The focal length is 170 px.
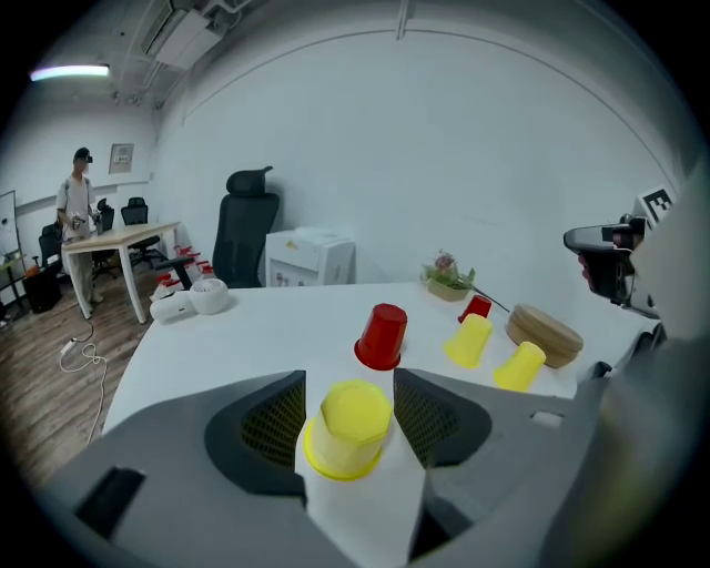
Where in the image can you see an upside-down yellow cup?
(347, 427)

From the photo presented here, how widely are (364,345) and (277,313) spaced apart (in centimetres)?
17.9

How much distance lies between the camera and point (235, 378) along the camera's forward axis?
165 millimetres

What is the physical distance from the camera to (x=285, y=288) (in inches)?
15.62

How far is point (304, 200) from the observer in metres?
0.856

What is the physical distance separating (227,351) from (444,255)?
0.674m

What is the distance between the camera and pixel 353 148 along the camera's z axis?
0.688 m

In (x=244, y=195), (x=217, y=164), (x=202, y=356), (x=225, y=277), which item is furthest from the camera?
(x=217, y=164)

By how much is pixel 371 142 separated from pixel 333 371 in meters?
0.917

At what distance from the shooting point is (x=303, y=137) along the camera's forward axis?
742mm

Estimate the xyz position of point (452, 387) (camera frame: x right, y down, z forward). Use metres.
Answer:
(0.042, 0.044, 0.059)

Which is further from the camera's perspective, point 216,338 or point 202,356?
point 216,338

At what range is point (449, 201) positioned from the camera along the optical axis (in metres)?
0.625

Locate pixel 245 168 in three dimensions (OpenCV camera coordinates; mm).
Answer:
(-763, -837, 929)

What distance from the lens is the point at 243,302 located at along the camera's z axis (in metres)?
0.310

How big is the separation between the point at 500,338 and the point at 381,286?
1.223 feet

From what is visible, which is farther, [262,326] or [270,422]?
[262,326]

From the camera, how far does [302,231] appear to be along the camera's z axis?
689 mm
